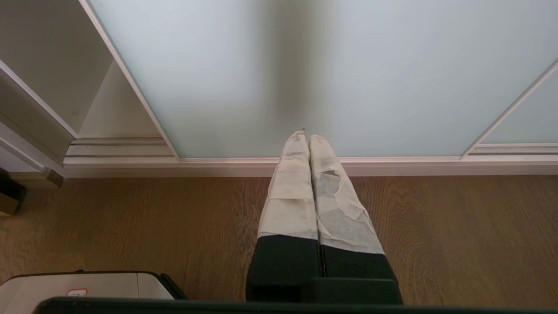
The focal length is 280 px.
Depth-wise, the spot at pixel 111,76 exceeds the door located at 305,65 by 0.465 meters.
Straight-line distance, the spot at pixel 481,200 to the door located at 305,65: 0.734 meters.
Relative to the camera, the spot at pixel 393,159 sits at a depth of 0.834 meters.
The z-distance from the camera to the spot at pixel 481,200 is 0.868 meters.
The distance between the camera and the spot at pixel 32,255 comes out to 0.757 meters.
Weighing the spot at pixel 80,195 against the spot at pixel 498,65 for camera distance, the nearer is the spot at pixel 498,65.
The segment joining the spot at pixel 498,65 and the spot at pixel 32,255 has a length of 1.213 meters.
